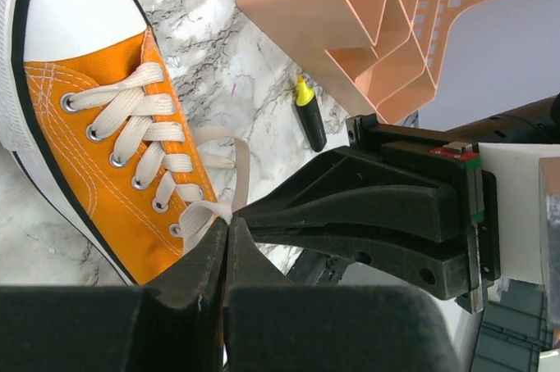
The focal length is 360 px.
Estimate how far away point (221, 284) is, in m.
0.088
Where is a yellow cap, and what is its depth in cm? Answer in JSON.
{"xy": [305, 93], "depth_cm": 36.4}
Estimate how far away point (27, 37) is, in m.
0.142
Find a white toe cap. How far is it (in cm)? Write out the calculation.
Position in the image: (85, 15)
Edge pixels: (27, 20), (144, 20)
Span in the image = 144 − 27 = 117 px
True span ≈ 5.2 cm
Distance from the camera = focal length × true span / span in the image = 360 × 5.2 / 117 = 16.0 cm
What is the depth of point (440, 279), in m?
0.146
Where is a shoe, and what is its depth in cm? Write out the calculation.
Position in the image: (88, 117)
Edge pixels: (18, 164), (164, 63)
Span in the image = √((164 − 18)² + (164 − 63)²) = 178 px
True span ≈ 8.6 cm
Distance from the camera = focal length × true span / span in the image = 360 × 8.6 / 178 = 17.4 cm
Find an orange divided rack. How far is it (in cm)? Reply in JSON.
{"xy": [360, 28], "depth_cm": 27.0}
